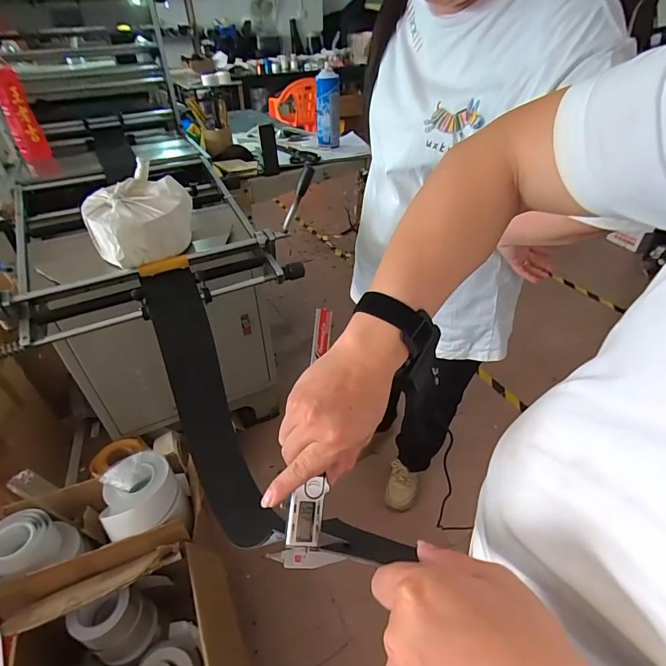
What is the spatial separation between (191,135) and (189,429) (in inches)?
36.09

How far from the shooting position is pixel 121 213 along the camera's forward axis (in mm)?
596

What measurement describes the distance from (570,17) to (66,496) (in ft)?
4.340

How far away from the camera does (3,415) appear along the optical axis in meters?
1.139

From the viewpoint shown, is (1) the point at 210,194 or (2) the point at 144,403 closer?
(1) the point at 210,194

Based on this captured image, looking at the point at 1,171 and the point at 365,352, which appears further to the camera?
the point at 1,171

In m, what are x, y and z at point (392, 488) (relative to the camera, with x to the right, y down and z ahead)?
(0.195, 0.512, 1.276)

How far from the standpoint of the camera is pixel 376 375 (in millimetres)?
333

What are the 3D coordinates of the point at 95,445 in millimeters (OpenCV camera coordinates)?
(-950, 450, 1533)

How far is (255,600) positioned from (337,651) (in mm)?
249

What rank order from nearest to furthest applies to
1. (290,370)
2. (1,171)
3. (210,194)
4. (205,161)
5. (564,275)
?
(210,194) → (205,161) → (1,171) → (290,370) → (564,275)

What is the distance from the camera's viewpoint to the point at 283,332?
6.482ft

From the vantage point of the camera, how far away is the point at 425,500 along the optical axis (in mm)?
1301

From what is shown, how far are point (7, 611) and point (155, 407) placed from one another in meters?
0.577

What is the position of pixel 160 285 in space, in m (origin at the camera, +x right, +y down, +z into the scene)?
(-0.278, -0.075, 0.631)

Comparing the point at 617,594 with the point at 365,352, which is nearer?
the point at 617,594

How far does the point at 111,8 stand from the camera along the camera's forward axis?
98.1 cm

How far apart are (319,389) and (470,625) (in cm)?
19.0

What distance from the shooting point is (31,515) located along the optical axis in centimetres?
88.9

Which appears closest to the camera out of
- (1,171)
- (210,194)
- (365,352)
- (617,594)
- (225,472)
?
(617,594)

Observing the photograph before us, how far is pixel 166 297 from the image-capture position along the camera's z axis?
2.040ft

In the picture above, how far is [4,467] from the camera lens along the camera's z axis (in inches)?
45.52

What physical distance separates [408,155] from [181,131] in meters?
0.800
